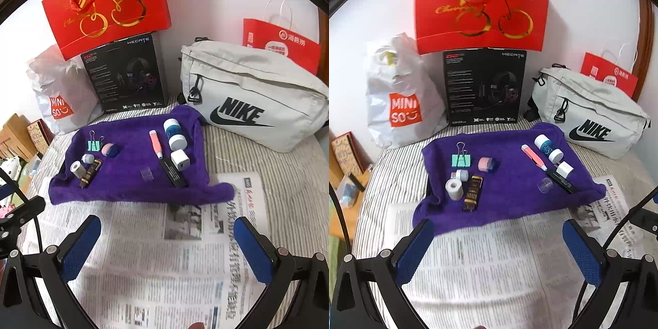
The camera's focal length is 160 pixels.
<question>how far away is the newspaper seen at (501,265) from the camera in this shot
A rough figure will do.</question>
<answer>I'd say 0.21 m.</answer>
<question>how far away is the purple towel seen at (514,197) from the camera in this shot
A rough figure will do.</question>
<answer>I'd say 0.29 m.</answer>
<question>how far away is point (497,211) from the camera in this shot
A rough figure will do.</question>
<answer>I'd say 0.24 m.</answer>
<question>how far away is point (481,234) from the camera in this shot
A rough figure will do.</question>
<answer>I'd say 0.24 m.</answer>
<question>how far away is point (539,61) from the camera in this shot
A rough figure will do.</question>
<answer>I'd say 0.41 m.</answer>
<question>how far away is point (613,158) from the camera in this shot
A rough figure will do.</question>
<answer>I'd say 0.38 m.</answer>
